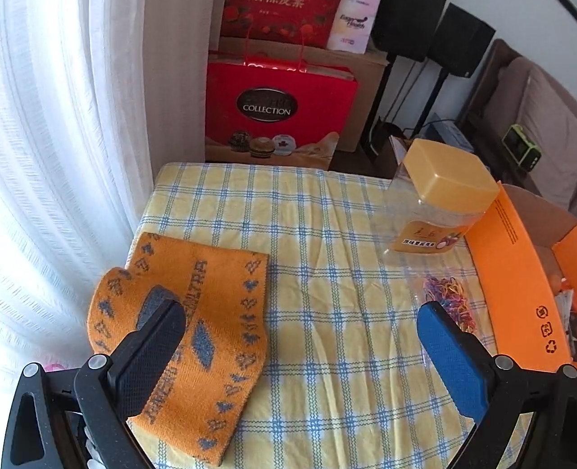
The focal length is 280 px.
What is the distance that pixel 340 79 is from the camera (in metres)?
0.453

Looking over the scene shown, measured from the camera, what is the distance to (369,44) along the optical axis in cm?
61.6

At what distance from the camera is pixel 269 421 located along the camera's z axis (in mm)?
177

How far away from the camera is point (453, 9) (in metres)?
0.518

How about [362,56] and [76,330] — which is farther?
[362,56]

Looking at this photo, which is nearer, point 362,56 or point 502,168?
point 362,56

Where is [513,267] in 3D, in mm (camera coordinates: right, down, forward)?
(249, 40, 235)

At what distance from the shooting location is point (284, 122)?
0.526 m

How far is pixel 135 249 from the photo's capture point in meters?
0.228

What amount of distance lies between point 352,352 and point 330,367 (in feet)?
0.079

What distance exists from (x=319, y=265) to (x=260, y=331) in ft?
0.331

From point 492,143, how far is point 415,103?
0.344m

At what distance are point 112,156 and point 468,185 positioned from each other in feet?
1.065

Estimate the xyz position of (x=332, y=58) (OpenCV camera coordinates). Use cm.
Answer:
(9.0, -36.8, 49.7)

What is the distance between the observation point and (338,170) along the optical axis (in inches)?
25.89

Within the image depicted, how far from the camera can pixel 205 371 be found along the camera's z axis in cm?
16.3

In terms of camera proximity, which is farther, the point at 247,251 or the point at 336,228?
the point at 336,228

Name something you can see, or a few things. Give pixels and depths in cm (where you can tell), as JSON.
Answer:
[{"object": "white curtain", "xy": [33, 135]}, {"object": "orange cardboard box", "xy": [524, 275], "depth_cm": 21.7}, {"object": "orange patterned cloth", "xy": [195, 329], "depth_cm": 17.1}, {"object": "yellow lid", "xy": [442, 203], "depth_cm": 21.0}, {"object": "yellow checked cloth", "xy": [325, 248], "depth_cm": 28.6}]
